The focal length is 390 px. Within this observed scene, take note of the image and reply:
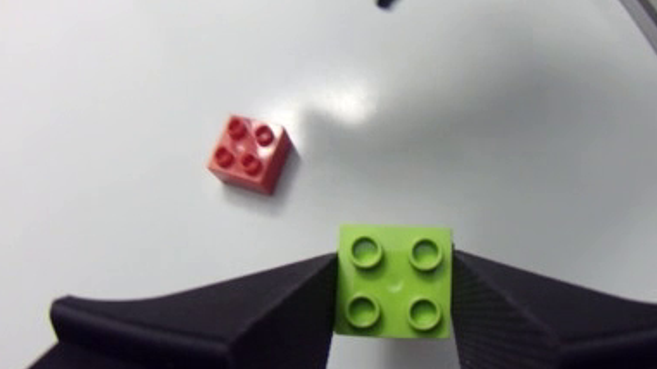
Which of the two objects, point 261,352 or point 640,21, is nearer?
point 261,352

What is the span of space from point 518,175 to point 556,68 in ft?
0.26

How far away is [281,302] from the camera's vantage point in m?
0.06

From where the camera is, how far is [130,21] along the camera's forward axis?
275mm

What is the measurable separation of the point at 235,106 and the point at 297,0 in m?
0.09

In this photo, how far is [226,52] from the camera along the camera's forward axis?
0.24 metres

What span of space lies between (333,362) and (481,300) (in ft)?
0.36

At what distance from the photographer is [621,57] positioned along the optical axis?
194 millimetres

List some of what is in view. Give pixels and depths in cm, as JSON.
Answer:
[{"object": "green brick", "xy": [395, 278], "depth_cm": 10.9}]

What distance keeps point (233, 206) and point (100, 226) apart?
9.2 centimetres

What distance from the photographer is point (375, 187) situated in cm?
19.0

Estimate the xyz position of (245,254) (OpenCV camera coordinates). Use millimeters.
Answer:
(-41, 34, 188)

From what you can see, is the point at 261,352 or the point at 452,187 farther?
the point at 452,187

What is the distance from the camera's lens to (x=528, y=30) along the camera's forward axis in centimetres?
21.2

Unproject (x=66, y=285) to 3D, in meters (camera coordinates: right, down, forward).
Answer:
(-0.165, 0.064, 0.198)

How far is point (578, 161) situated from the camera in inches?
6.93

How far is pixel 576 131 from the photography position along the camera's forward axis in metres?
0.18

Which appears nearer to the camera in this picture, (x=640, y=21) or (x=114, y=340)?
(x=114, y=340)
